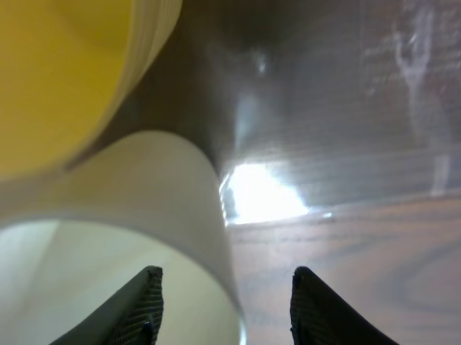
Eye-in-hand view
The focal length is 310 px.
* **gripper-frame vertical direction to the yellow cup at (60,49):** Up.
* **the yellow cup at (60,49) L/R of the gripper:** Left.
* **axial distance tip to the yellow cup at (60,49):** 0.069 meters.
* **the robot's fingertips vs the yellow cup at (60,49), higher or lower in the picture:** Lower.
